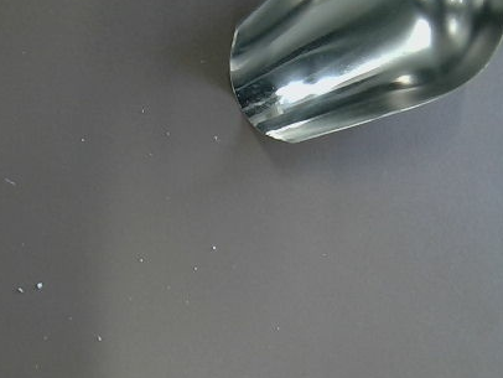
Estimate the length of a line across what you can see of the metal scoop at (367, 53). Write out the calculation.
Physical size ~ 13.8 cm
Edge pixels: (231, 53), (492, 53)
Apparent size = 492 - 231 = 261 px
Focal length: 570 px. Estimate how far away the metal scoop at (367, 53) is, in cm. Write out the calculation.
Depth = focal length * physical size / apparent size = 570 * 13.8 / 261 = 30.1 cm
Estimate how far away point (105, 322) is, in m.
0.338
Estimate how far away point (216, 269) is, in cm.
34.0
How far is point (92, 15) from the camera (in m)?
0.321
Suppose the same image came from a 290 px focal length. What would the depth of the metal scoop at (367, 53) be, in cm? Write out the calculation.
Depth = focal length * physical size / apparent size = 290 * 13.8 / 261 = 15.3 cm
